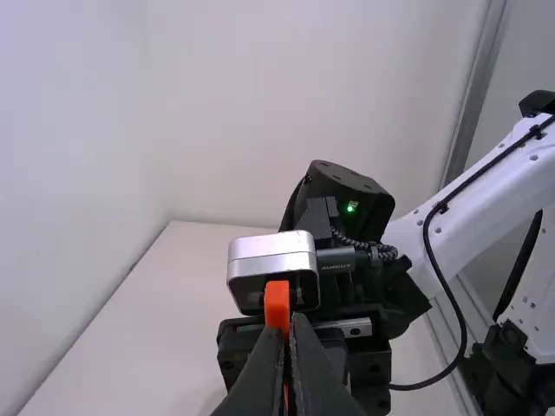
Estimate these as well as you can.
pixel (264, 106) to pixel (152, 380) straight line (inches) = 25.2
pixel (75, 203) to pixel (93, 146) dist (inches) = 4.5
Distance (pixel (101, 287), pixel (34, 181)) (inches) = 11.1
farther of pixel (152, 380) and pixel (101, 287) = pixel (101, 287)
